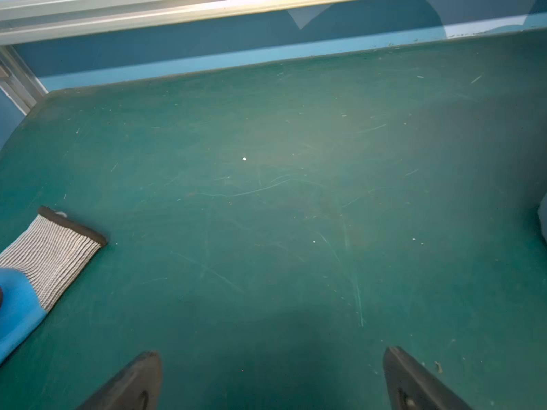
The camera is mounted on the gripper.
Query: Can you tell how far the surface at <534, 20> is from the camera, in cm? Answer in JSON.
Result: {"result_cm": 36.3}
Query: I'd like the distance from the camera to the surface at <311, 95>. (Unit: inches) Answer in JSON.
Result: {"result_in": 11.6}
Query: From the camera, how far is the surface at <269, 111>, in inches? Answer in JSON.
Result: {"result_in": 11.0}
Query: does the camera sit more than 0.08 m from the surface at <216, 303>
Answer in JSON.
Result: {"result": true}
